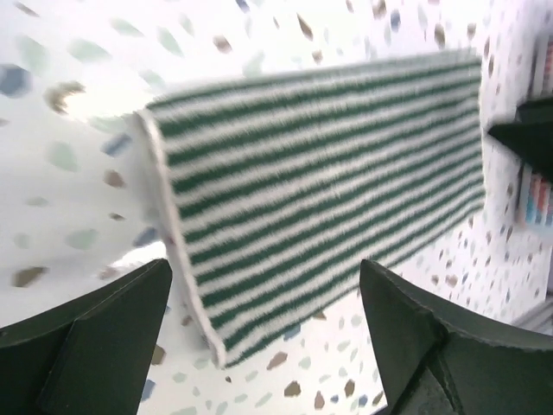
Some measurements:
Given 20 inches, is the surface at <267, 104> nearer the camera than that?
yes

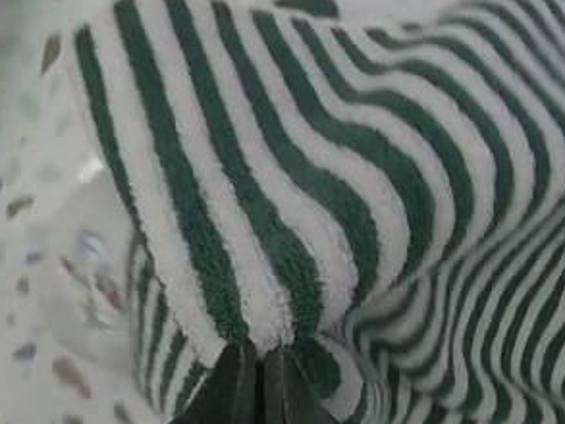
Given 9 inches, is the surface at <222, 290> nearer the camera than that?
yes

